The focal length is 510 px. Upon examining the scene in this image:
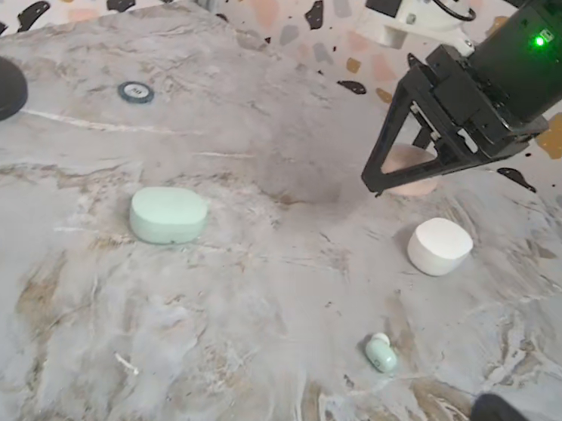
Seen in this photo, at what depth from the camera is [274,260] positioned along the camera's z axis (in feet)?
1.37

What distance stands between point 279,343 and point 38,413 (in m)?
0.16

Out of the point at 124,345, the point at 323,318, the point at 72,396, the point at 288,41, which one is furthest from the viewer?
the point at 288,41

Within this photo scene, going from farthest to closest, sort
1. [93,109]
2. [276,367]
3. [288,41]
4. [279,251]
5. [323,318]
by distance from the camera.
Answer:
[288,41] > [93,109] > [279,251] > [323,318] > [276,367]

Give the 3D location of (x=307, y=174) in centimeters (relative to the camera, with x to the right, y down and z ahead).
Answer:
(2.2, -3.5, 51.9)

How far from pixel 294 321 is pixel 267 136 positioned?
0.23 m

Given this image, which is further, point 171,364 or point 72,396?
point 171,364

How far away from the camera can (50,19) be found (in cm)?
61.8

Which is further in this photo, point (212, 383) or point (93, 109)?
point (93, 109)

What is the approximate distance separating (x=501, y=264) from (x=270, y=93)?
305 mm

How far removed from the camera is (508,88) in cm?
32.7

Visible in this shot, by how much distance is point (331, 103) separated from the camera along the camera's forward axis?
2.145ft

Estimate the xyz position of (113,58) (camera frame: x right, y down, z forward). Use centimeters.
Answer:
(-20.4, -17.1, 57.7)

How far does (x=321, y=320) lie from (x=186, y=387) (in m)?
0.12

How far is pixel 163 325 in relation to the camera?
34.0cm

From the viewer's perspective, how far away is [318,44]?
78.5 centimetres

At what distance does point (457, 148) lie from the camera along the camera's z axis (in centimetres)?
32.7

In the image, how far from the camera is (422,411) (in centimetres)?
36.2

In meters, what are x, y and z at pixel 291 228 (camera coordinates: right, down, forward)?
(0.005, 0.013, 0.451)

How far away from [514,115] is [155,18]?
529 millimetres

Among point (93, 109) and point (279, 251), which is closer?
point (279, 251)

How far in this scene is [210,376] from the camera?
0.33 m

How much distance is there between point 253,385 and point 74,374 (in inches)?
4.31
